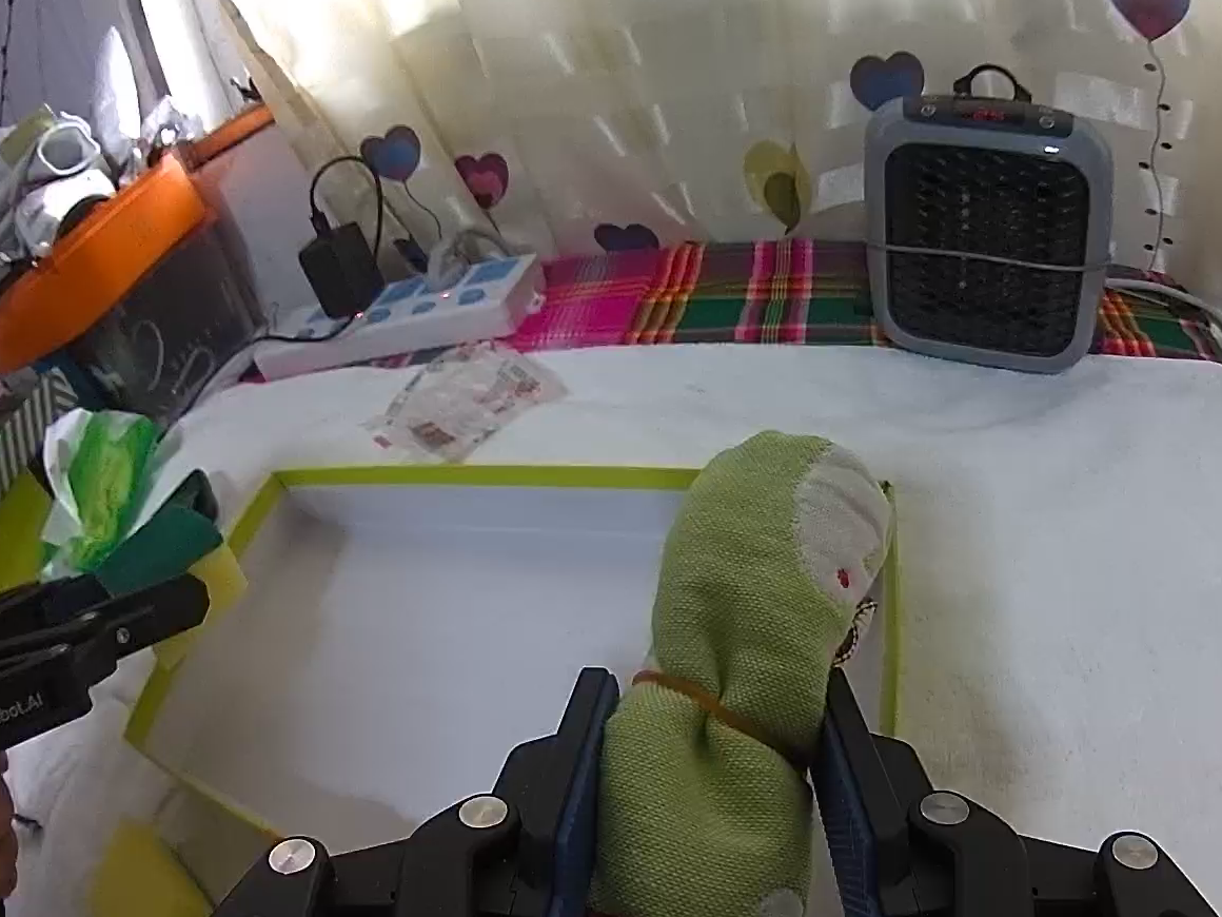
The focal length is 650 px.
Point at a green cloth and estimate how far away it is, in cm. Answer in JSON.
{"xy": [782, 532], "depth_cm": 11.1}
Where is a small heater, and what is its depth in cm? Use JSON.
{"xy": [986, 194], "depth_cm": 23.6}
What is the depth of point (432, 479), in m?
0.243
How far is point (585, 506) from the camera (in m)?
0.234
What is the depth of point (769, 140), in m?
0.364
